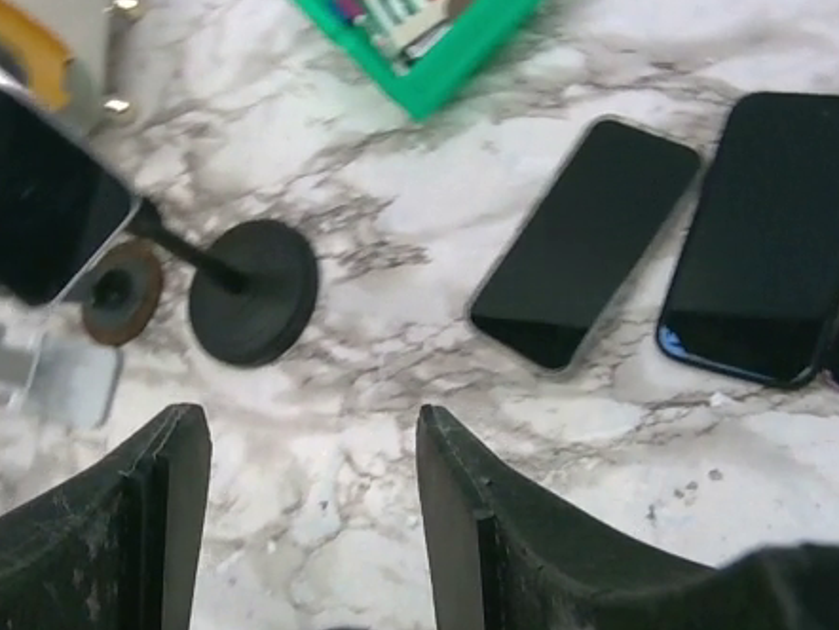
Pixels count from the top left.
Q1. Seen from the wrist camera, if a straight sideways move brings the gripper against the phone seen at (x=608, y=203), which side of the phone seen at (x=608, y=203), left or right, gets touched?
A1. Left.

Q2. After flipping this image so top swaps with bottom, is the separate stand seen at (x=253, y=291) on the left or right?
A2. Left.

